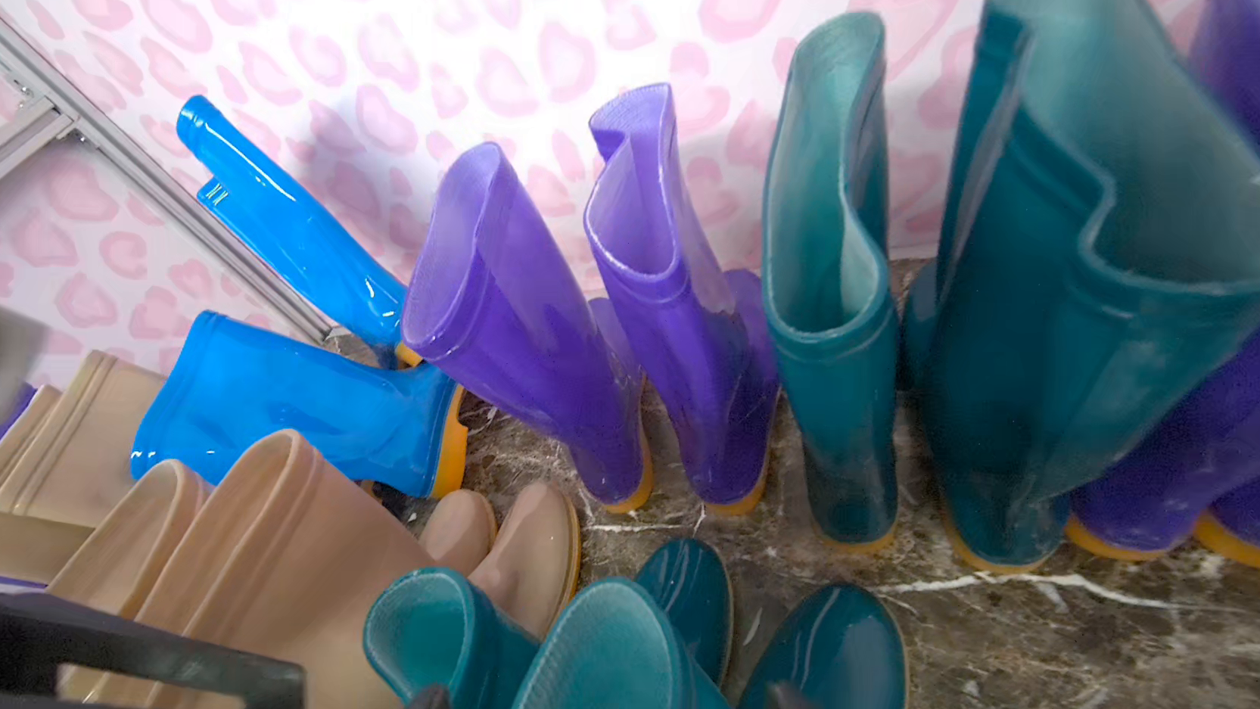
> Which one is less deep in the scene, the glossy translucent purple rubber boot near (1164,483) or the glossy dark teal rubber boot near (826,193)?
the glossy dark teal rubber boot
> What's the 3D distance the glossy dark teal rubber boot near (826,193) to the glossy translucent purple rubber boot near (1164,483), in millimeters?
217 millimeters
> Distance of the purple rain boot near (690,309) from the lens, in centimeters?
22.4 centimeters
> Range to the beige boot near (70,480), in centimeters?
40.8 centimeters
